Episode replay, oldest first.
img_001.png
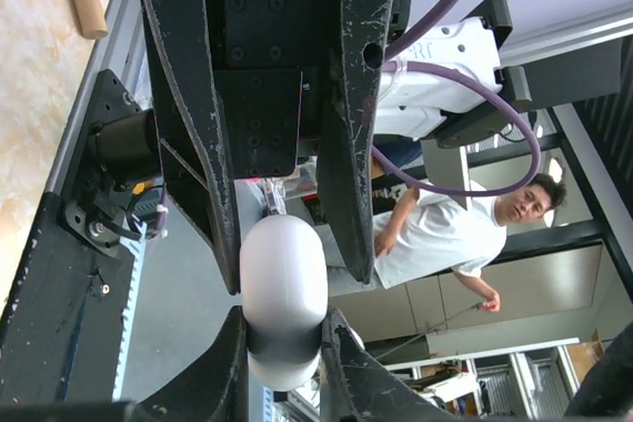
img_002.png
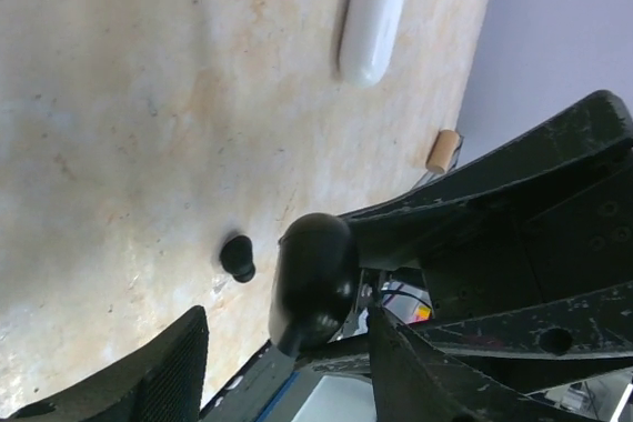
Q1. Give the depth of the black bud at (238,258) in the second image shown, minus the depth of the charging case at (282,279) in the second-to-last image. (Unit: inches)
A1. 4.5 inches

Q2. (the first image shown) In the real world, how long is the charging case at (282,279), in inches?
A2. Around 2.0 inches

